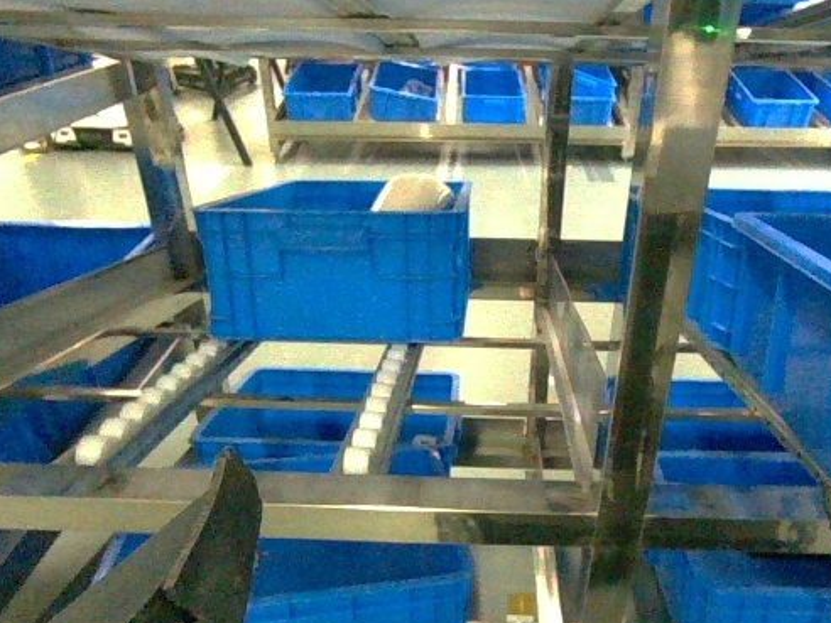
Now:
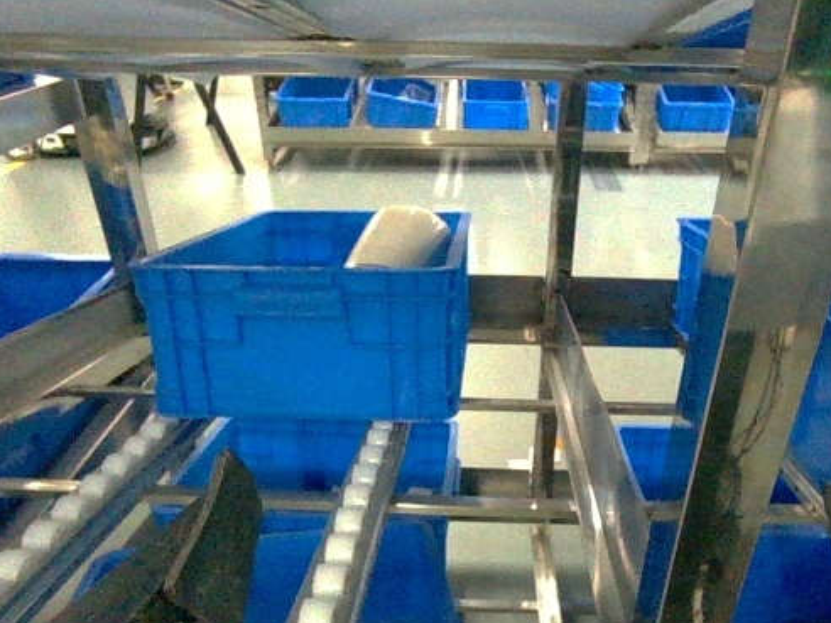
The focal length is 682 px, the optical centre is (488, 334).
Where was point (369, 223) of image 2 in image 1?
[383, 188]
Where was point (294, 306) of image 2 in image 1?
[328, 243]
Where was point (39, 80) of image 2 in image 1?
[98, 62]
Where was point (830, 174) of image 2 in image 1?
[702, 96]
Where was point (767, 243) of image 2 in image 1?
[666, 141]
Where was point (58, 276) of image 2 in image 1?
[100, 241]
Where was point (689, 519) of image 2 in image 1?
[628, 340]
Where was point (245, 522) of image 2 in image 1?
on the gripper
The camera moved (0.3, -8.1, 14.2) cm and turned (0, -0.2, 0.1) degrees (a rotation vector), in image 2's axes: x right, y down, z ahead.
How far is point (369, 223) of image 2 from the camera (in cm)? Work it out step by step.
Match in image 1: (383, 188)
Lens distortion: small
Without the rotation = (383, 188) rotated by (0, 0.2, -0.1) degrees = (385, 188)
Shift in y = 188 - 223 = -35 px
Pixels from centre = 188 - 334 = -146 px
Depth = (focal length × move down - pixels from centre × move ahead) / shift = (682 × (-8.1) - (-146) × 14.2) / (-35) = (-5524.2 - (-2073.2)) / (-35) = -3451 / (-35) = 98.6 cm
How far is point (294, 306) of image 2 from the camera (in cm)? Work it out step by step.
Match in image 1: (328, 243)
Lens distortion: small
Without the rotation = (328, 243) rotated by (0, 0.2, -0.1) degrees = (330, 243)
Shift in y = 243 - 306 = -63 px
Pixels from centre = 243 - 334 = -91 px
Depth = (focal length × move down - pixels from centre × move ahead) / shift = (682 × (-8.1) - (-91) × 14.2) / (-63) = (-5524.2 - (-1292.2)) / (-63) = -4232 / (-63) = 67.2 cm
